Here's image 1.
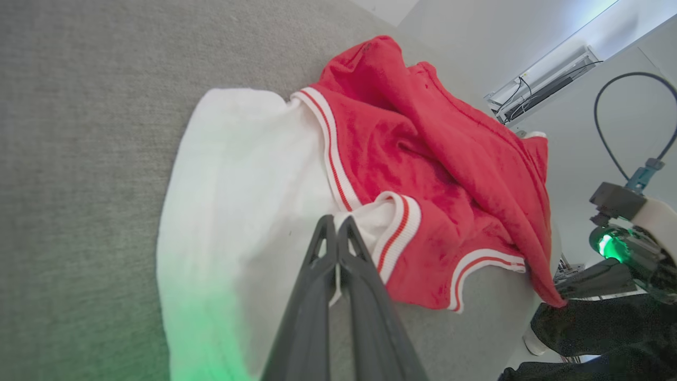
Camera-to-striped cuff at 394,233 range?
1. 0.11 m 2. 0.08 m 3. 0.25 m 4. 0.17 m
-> 1
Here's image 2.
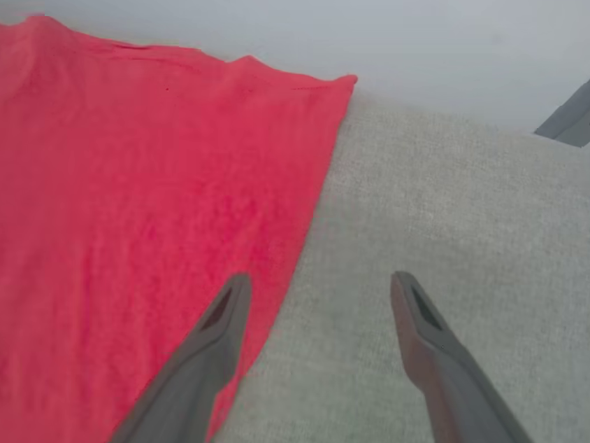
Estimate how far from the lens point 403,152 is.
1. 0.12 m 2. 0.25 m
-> 2
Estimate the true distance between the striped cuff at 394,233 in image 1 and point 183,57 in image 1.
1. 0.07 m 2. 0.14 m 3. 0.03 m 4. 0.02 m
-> 2
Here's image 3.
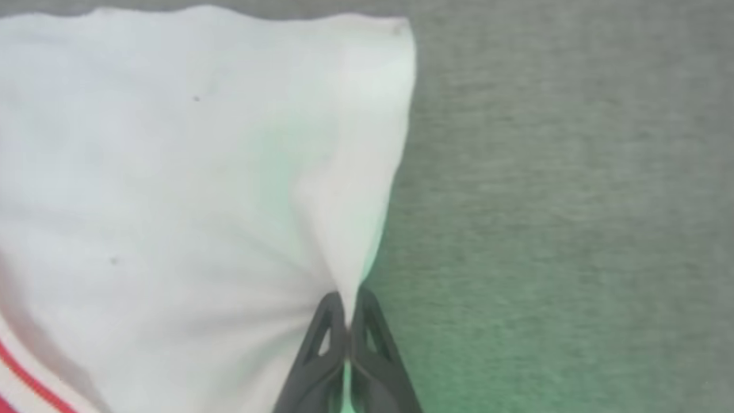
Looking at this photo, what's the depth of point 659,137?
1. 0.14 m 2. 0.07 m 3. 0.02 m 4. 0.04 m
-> 1
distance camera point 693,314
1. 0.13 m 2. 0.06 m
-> 1
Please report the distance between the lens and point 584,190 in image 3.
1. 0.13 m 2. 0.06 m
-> 1
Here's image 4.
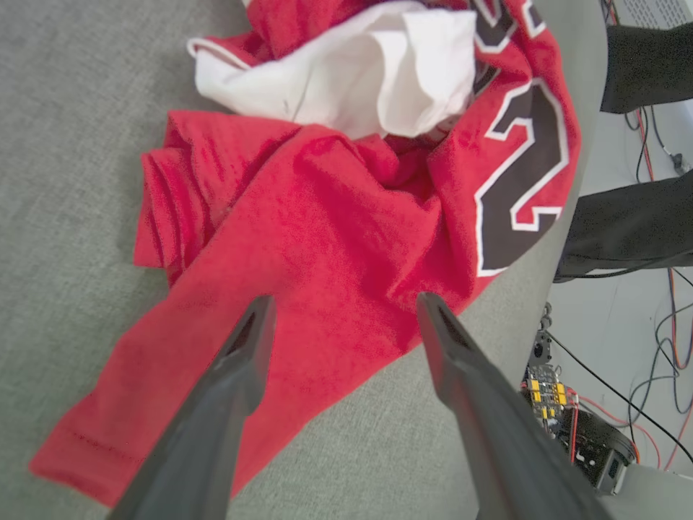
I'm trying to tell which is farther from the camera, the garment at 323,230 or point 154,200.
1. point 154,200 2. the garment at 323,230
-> 2
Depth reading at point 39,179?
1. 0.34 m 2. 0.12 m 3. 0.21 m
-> 2
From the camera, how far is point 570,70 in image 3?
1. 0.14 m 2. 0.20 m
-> 1
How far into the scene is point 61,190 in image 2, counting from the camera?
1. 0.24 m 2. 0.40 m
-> 1
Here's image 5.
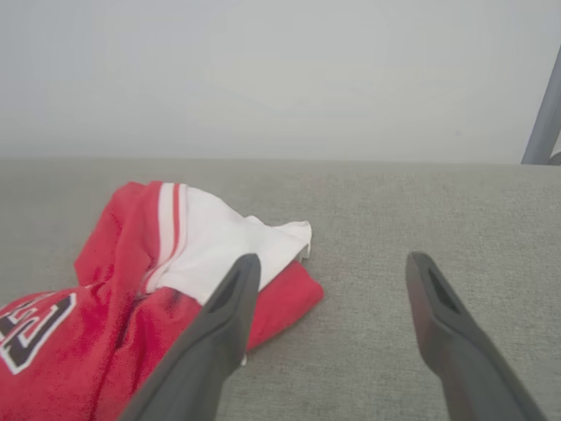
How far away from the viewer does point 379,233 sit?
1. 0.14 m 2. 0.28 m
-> 2
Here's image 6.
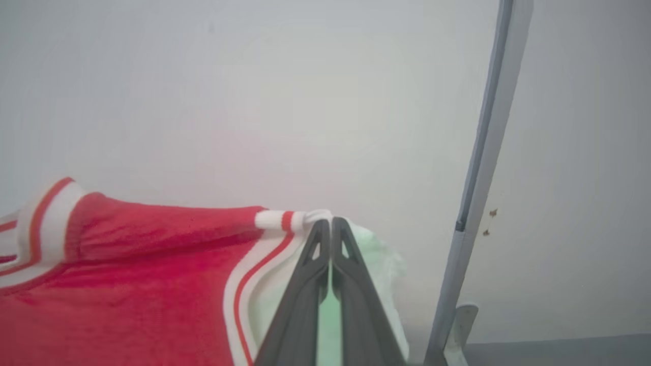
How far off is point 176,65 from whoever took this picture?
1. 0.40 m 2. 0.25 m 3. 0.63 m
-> 2
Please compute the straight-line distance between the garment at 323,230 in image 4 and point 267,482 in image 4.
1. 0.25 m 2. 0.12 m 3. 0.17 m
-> 2
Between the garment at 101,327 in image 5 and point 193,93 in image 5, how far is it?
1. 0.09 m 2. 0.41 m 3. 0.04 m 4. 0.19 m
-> 2
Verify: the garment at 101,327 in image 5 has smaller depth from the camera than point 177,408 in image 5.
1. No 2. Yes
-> 1
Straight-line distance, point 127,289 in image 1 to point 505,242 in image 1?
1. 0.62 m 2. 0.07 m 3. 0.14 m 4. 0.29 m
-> 4
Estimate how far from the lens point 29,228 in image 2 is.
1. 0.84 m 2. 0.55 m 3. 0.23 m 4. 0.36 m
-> 3
